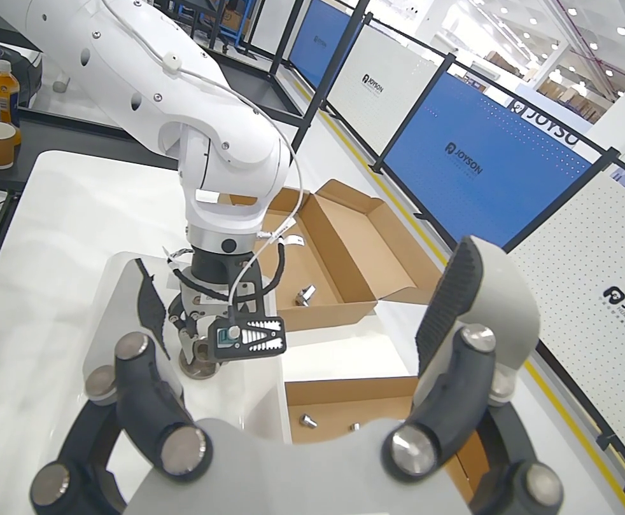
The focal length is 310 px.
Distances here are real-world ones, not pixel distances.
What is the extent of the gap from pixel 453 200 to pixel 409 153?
535 millimetres

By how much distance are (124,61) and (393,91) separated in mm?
2671

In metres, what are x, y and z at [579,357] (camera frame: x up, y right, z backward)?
(-0.551, 1.433, -1.621)

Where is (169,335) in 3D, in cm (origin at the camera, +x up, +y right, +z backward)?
(-9.9, -18.0, -39.1)

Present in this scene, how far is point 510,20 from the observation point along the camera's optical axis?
154.77 inches

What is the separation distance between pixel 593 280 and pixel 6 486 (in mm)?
2172

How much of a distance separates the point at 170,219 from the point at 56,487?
0.499 m

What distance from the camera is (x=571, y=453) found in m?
1.418

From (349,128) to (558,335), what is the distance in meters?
2.262

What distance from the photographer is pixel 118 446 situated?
304 mm

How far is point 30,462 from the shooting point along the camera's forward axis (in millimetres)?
265

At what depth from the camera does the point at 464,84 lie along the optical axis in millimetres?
1940

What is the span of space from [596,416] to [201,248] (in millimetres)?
2211

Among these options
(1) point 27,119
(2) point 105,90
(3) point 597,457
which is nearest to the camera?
(2) point 105,90

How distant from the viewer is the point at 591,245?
1.544m

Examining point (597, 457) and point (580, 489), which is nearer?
point (580, 489)

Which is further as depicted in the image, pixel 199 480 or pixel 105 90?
pixel 105 90

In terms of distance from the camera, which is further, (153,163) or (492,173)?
(492,173)

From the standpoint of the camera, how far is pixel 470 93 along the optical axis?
75.31 inches

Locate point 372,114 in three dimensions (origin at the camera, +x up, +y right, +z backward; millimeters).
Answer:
(1267, 532, -2615)

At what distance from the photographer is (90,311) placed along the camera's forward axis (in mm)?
367

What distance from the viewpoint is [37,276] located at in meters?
0.361

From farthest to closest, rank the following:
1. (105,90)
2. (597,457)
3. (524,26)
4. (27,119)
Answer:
(524,26) > (597,457) > (27,119) > (105,90)
